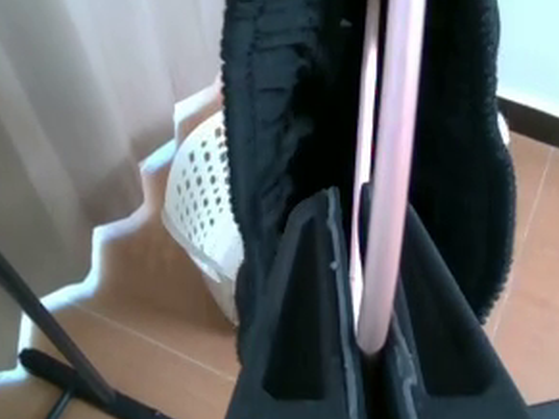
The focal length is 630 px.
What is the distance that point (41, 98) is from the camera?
90.6cm

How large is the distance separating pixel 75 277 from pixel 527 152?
1063 mm

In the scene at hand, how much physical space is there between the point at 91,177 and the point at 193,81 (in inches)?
12.74

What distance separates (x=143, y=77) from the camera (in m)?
1.120

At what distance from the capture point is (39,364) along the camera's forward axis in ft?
3.852

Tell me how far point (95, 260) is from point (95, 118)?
39.4 centimetres

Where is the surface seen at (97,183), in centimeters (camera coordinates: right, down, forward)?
(-32.8, -4.6, 113.3)

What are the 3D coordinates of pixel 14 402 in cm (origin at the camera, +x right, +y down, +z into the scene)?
(-49.2, 36.0, 115.0)

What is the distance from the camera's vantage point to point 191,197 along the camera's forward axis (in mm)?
1093

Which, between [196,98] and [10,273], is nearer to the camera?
[10,273]

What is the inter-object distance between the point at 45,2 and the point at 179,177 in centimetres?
34.8

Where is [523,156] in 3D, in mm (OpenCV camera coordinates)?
(586, -126, 1469)

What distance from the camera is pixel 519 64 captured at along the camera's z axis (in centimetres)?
141.1

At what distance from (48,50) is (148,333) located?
596 mm

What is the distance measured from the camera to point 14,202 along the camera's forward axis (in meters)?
0.950

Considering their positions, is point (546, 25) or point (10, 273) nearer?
point (10, 273)

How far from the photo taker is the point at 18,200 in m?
0.959

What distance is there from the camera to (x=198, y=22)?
1225 millimetres

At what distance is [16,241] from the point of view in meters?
1.002

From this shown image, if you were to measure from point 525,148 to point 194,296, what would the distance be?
85.9 centimetres
